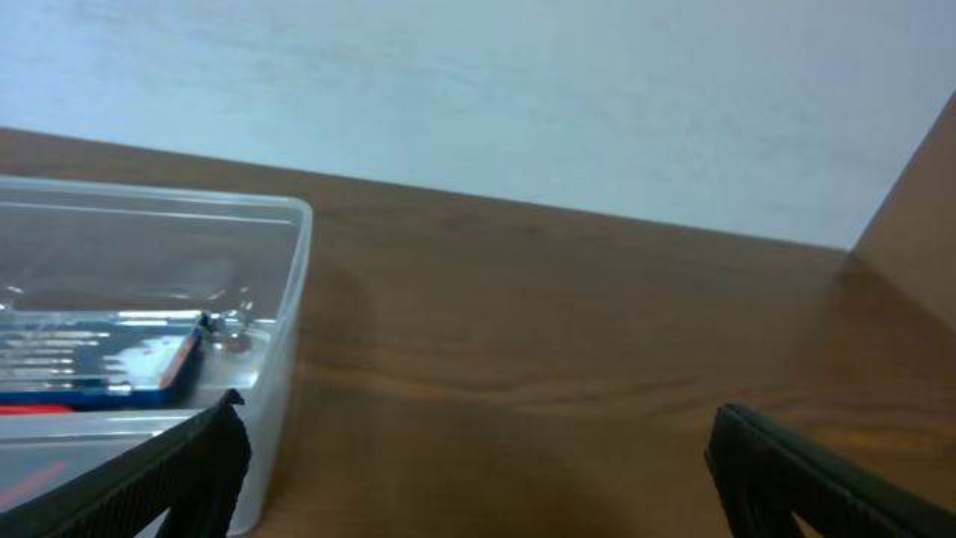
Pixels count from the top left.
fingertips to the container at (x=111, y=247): 13.1 inches
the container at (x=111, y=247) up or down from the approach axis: down
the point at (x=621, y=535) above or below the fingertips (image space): below
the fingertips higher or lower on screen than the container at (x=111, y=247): lower
